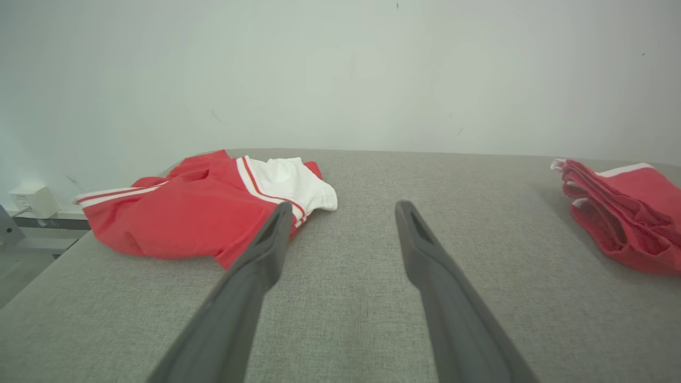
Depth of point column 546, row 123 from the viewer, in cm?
About 60.1 centimetres
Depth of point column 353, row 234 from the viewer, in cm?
About 26.3 centimetres
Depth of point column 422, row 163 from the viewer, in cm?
About 41.8 centimetres
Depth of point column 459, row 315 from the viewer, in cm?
About 6.4 centimetres
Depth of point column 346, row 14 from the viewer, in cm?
About 50.1 centimetres
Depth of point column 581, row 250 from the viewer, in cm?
About 24.8 centimetres
